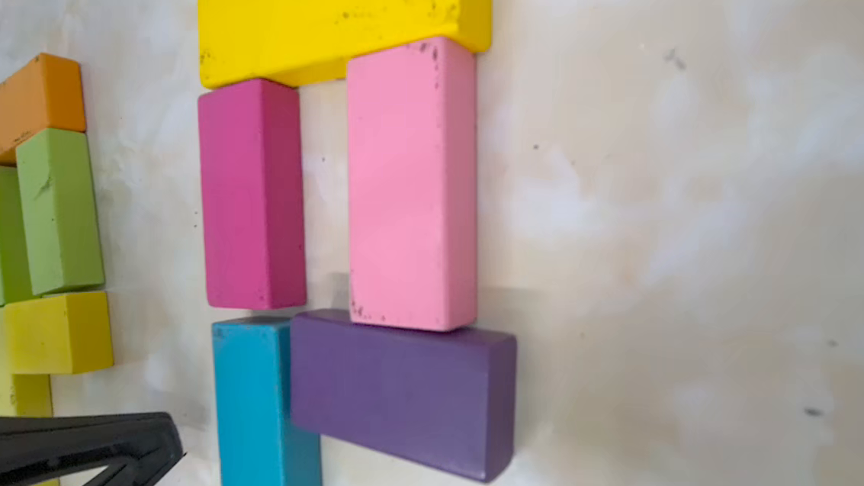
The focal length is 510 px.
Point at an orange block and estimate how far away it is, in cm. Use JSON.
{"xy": [21, 104], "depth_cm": 21.4}
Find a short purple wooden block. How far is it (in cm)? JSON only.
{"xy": [406, 394], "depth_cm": 12.1}
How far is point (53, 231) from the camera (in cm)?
20.4
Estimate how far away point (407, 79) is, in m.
0.116
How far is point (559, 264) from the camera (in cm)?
11.7
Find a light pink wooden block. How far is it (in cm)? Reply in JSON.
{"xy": [412, 184], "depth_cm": 11.7}
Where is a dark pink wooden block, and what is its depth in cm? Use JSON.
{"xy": [250, 193], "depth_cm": 14.5}
